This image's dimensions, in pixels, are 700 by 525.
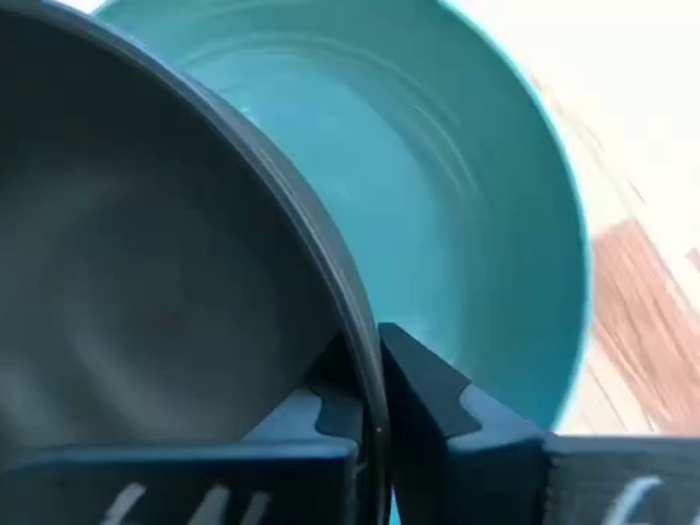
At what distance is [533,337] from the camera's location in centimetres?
17.5

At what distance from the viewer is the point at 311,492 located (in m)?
0.036

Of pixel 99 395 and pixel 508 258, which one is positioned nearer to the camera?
pixel 99 395

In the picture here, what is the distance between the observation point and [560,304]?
0.549ft

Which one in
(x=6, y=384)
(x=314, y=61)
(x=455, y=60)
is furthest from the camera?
(x=314, y=61)

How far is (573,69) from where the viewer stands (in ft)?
0.619

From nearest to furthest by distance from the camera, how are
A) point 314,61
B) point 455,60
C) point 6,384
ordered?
point 6,384 → point 455,60 → point 314,61

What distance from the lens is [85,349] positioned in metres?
0.137

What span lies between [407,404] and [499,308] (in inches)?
4.71

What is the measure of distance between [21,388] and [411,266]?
0.472 feet

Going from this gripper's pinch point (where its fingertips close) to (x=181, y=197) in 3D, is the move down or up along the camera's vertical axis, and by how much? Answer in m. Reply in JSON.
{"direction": "up", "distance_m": 0.035}

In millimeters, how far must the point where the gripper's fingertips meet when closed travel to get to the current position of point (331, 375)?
33

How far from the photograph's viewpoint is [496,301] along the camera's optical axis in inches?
7.30

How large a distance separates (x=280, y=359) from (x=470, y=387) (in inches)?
2.51

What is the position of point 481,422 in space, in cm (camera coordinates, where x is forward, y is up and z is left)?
(6.4, -2.1, -1.8)

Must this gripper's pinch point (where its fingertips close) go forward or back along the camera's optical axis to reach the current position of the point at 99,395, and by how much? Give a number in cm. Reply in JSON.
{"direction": "forward", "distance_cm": 2.9}

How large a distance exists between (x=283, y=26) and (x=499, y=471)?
7.62 inches

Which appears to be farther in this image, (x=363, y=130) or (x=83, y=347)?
(x=363, y=130)

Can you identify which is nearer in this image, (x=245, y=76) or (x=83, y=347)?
(x=83, y=347)

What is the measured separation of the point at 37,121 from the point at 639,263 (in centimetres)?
20.6

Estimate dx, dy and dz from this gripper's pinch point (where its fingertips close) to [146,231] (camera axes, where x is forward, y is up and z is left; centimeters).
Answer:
(1.7, 2.7, 6.1)

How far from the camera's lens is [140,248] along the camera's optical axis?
129mm

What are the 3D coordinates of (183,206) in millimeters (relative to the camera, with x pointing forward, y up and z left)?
(121, 14, 43)

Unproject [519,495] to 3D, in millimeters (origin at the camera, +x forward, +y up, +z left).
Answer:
(42, -20, -15)

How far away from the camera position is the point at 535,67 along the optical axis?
19.1 centimetres

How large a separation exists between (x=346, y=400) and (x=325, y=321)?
0.047m

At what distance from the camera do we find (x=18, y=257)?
131 mm
